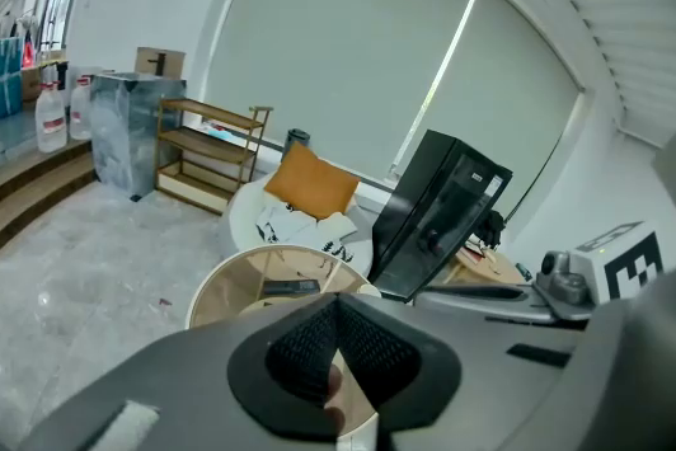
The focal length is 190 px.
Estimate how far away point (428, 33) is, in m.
1.064
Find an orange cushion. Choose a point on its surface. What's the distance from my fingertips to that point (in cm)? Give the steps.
Where the fingertips would meet: pixel (346, 286), depth ≈ 11.0 cm
Orange cushion: pixel (314, 187), depth ≈ 122.7 cm
Ahead = object depth − fingertip depth = 122.7 − 11.0 = 111.7 cm
Right of the fingertips ≈ -12.8 cm
Down from the fingertips ≈ -12.7 cm
Distance = √(ahead² + right² + down²) = √(111.7² + (-12.8)² + (-12.7)²) = 113.1 cm
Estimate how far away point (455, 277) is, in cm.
113.1
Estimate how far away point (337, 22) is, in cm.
107.0
